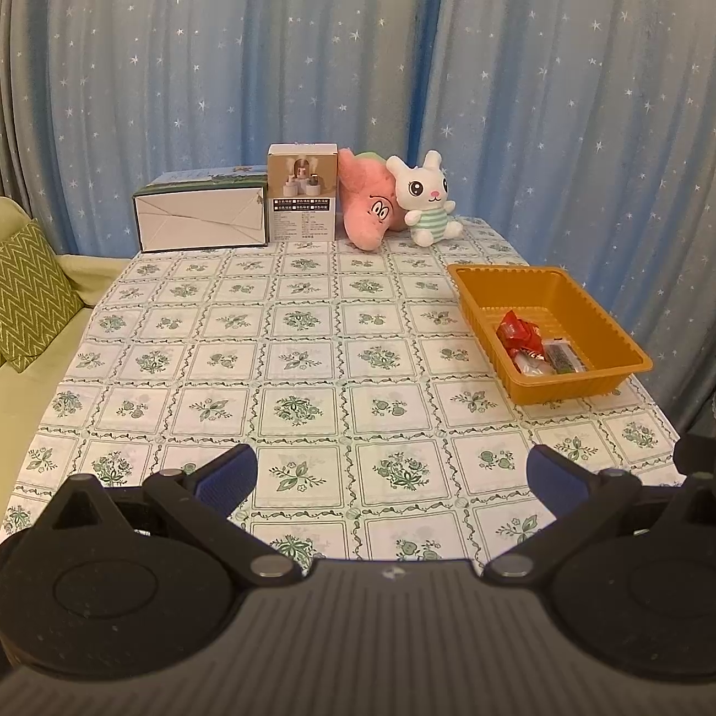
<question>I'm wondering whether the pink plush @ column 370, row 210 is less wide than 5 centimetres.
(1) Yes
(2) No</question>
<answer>2</answer>
